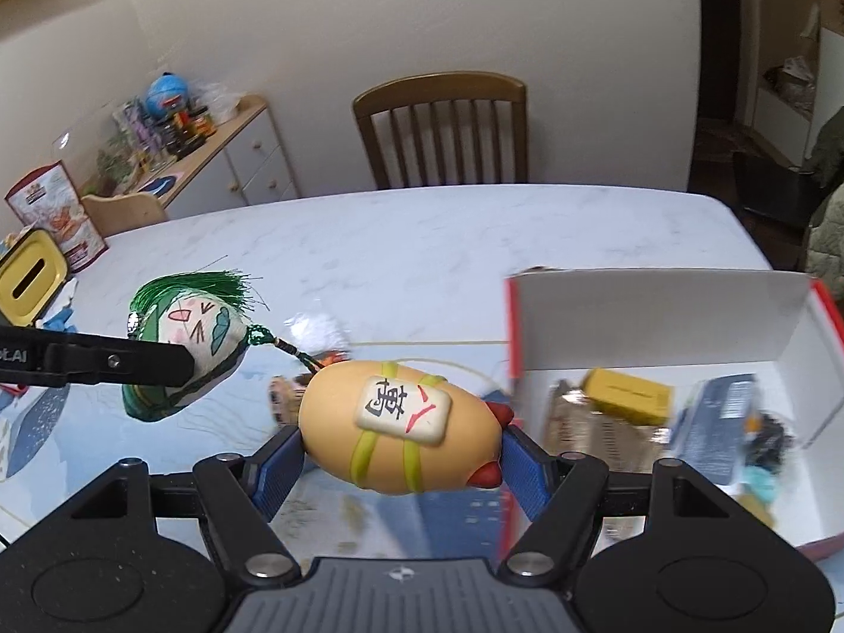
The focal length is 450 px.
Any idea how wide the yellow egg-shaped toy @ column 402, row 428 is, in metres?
0.041 m
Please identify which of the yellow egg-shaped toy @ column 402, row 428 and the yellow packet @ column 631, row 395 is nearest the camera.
the yellow egg-shaped toy
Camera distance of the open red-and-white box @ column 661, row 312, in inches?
12.3 in
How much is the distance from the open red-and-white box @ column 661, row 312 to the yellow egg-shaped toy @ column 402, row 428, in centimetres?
28.0 cm
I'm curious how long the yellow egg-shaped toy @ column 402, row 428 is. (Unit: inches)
2.5 in
